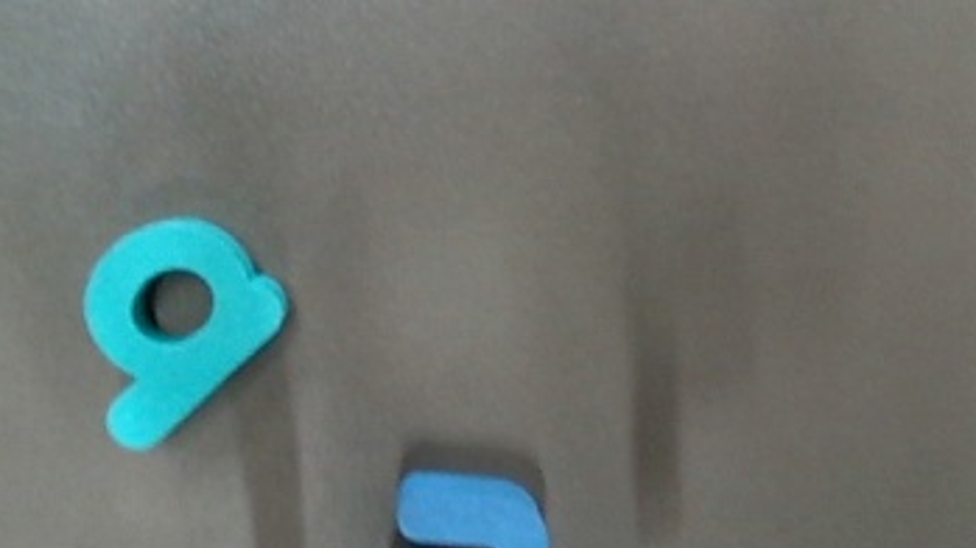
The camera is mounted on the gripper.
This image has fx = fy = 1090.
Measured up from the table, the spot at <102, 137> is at 0.0 cm.
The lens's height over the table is 16.4 cm.
